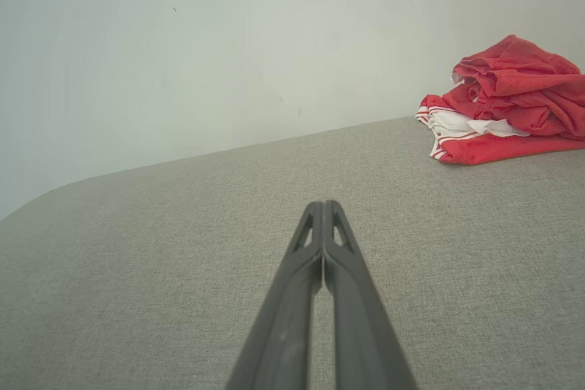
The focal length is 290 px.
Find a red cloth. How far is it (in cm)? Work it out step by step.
Position in the image: (559, 103)
Edge pixels: (530, 42), (543, 152)
Size in pixels = √((543 - 530)² + (152 - 42)²) = 111 px
Real size ≈ 11.1 cm
Depth = focal length × real size / size in pixels = 290 × 11.1 / 111 = 29.0 cm
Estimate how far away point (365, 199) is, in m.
0.284
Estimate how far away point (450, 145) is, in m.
0.304
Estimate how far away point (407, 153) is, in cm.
34.2
